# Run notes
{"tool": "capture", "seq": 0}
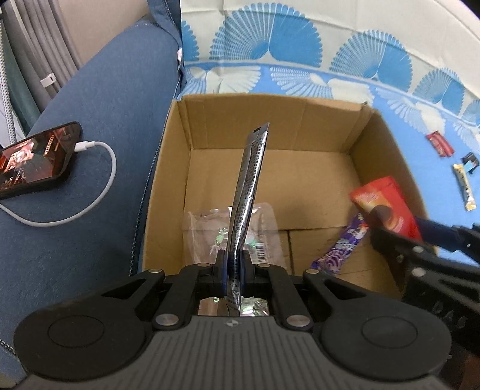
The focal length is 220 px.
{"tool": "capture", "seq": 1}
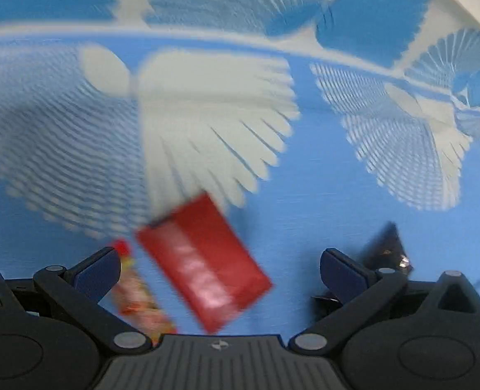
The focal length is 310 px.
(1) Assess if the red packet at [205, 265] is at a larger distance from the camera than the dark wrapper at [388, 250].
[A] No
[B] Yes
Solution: A
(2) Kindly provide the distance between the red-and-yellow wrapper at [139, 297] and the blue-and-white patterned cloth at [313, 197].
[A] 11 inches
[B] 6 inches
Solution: B
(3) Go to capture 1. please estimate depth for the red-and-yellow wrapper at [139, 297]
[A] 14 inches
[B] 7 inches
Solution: B
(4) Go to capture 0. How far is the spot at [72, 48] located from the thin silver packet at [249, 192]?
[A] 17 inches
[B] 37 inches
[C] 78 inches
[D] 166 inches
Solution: B
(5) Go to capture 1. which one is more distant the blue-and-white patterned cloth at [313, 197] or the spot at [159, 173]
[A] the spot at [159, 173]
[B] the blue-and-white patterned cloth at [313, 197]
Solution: B
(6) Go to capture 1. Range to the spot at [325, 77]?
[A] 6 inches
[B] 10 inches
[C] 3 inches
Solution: B
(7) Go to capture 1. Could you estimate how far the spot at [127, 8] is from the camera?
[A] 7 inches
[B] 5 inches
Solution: A
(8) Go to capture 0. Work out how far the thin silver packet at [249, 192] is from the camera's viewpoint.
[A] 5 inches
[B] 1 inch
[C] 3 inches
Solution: A
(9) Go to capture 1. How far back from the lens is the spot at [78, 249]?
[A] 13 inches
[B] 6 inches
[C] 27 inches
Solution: B
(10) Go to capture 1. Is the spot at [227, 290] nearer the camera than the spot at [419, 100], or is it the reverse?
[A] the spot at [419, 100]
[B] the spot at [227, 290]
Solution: B
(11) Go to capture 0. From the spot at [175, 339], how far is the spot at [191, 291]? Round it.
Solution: 1 inch
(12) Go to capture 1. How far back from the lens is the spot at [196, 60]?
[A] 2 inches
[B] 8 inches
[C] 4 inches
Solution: B
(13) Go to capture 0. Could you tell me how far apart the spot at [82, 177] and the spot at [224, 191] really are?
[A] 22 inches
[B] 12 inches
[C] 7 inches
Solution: C
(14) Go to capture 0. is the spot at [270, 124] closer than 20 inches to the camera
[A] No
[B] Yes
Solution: B
